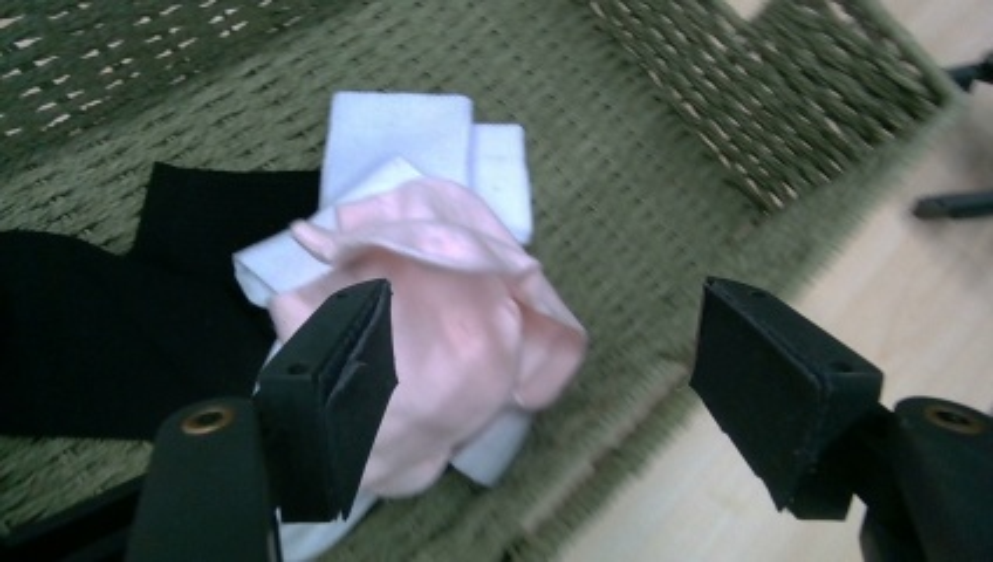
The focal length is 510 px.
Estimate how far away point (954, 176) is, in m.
0.350
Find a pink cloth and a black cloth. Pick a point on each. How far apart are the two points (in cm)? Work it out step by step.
Pink cloth: at (488, 331), depth ≈ 19.8 cm
Black cloth: at (137, 336), depth ≈ 19.9 cm
Difference across the image ≈ 13.9 cm
Depth difference = 19.9 - 19.8 = 0.1 cm
Total distance = sqrt(difference across the image^2 + depth difference^2) = sqrt(13.9^2 + 0.1^2) = 13.9 cm
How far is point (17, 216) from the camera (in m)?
0.219
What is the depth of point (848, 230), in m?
0.167
